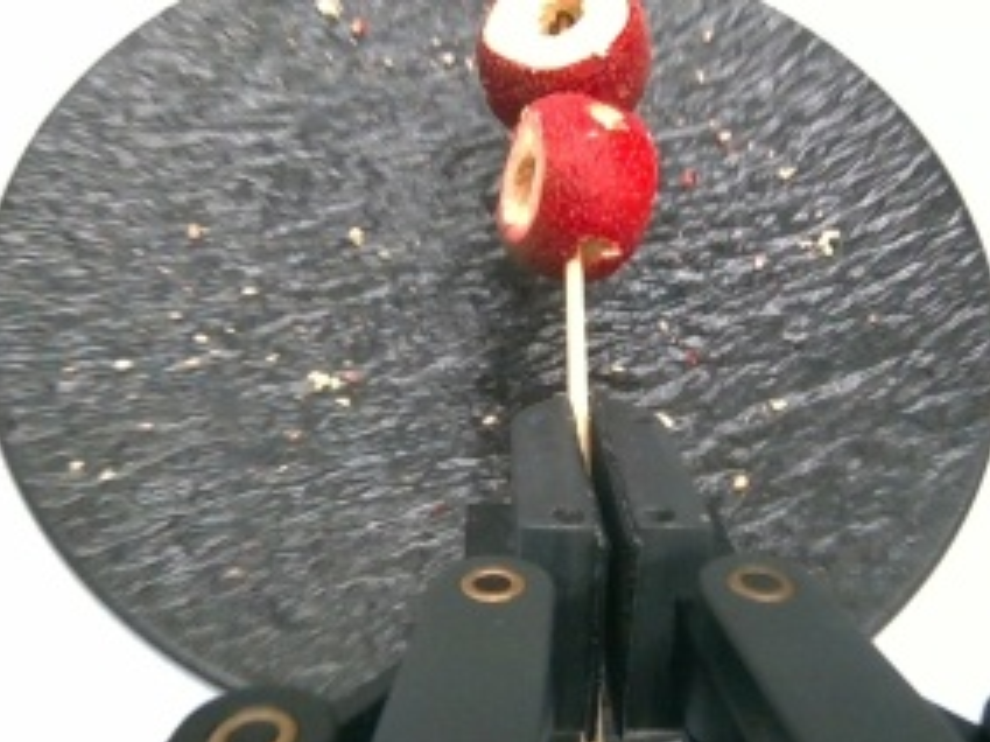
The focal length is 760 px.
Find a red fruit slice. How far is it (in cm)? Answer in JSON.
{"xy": [578, 187], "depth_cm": 10.6}
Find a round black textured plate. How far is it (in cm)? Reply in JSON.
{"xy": [264, 376], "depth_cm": 15.2}
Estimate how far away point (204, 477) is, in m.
0.137
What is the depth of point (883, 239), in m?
0.173
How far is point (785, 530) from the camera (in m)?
0.141
